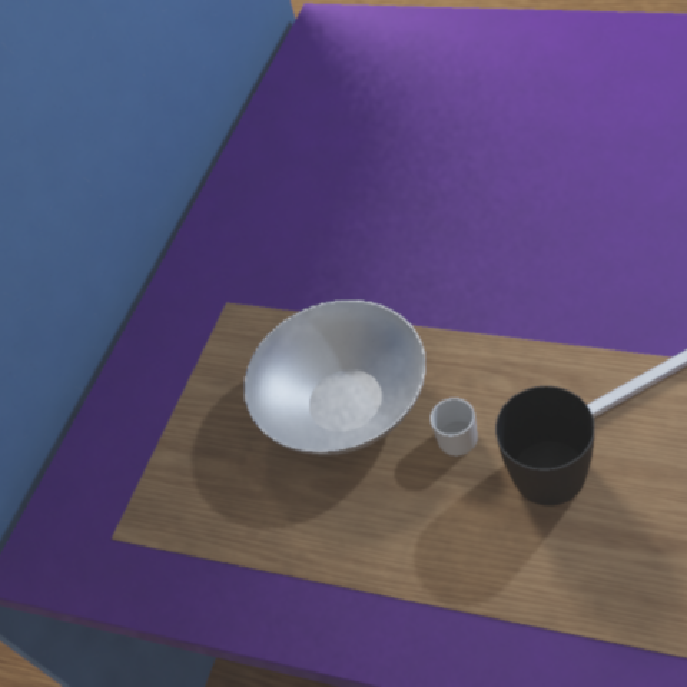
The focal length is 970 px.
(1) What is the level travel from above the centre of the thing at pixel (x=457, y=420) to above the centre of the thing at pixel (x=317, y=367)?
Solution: 147 millimetres
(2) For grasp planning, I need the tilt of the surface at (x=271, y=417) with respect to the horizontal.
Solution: 44°
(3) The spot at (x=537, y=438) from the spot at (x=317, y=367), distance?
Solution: 286 millimetres
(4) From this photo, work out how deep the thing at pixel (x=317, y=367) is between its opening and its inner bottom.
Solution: 58 millimetres
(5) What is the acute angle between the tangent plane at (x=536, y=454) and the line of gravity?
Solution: 89°
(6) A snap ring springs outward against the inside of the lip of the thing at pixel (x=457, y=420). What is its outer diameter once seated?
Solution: 46 millimetres
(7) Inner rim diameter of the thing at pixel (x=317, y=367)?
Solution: 207 millimetres
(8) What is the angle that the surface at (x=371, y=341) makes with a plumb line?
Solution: 53°
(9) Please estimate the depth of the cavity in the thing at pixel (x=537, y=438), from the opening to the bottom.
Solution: 92 millimetres
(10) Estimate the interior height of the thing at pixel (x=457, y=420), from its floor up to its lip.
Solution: 43 millimetres
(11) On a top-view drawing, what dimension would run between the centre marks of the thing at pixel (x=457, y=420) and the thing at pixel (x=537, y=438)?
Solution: 113 millimetres
